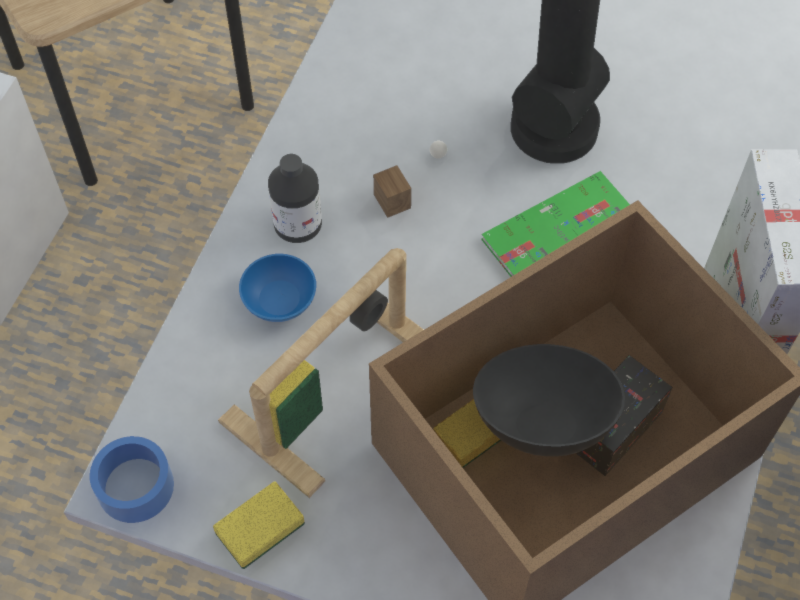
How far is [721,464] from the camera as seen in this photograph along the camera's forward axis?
149.1cm

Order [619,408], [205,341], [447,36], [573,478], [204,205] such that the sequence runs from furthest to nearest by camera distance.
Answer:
1. [204,205]
2. [447,36]
3. [205,341]
4. [573,478]
5. [619,408]

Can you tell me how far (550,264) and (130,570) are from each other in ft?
3.676

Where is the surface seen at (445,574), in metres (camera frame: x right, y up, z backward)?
(0.055, -0.334, -1.535)

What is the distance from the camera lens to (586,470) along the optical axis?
1.602m

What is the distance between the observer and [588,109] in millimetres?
1862

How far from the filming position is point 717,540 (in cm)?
155.9

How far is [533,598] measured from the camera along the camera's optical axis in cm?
141.3

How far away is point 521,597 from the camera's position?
1385 mm

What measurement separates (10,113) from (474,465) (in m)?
1.186

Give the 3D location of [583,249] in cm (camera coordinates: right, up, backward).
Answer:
(22.3, 6.1, -153.3)

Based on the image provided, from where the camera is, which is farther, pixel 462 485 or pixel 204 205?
pixel 204 205

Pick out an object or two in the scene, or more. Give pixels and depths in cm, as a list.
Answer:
- bottle [295, 200]: 169.5 cm
- sponge [466, 434]: 158.7 cm

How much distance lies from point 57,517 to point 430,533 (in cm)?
99.3

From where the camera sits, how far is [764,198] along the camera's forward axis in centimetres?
145.2

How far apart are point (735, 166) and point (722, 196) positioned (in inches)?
2.36

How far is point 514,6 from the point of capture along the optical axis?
201.3 cm

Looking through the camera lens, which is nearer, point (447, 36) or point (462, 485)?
point (462, 485)
